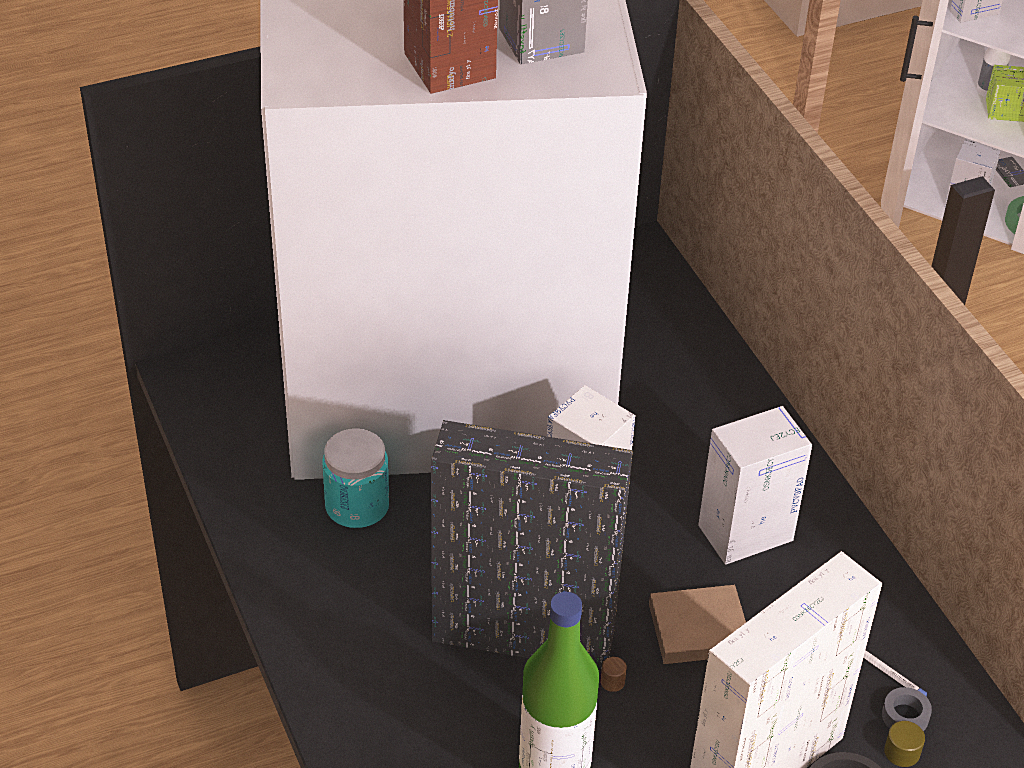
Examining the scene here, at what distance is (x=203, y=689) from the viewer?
9.917 ft

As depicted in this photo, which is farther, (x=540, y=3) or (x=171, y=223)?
(x=171, y=223)

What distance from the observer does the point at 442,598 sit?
2.15 metres

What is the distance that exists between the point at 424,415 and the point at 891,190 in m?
1.64

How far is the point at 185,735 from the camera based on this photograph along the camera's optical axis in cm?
296.3

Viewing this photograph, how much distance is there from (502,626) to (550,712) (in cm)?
23.9

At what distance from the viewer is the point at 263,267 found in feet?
8.18

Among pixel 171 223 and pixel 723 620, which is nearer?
pixel 723 620

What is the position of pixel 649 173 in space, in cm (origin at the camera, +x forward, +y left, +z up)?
(266.4, -18.7, 28.6)

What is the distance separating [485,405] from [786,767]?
0.56m

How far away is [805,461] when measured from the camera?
7.306 ft

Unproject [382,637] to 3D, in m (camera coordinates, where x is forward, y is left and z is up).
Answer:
(2.215, 0.147, -0.287)

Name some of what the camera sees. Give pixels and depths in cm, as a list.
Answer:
- box (694,621): 221.5 cm
- cylinder (613,674): 215.0 cm

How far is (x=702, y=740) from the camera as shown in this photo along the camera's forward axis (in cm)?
197.5

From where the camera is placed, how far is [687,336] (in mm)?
2572

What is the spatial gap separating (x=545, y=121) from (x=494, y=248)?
17.9 cm

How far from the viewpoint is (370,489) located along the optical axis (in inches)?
89.73
